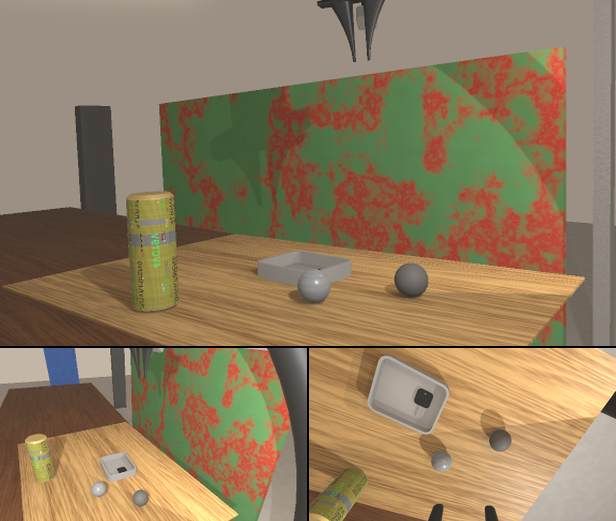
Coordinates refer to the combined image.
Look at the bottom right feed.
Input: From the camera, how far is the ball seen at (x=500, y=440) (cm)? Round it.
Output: 34
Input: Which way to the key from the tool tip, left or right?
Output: left
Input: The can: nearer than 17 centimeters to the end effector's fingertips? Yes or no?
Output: No.
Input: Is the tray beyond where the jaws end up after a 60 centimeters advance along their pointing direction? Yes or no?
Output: No.
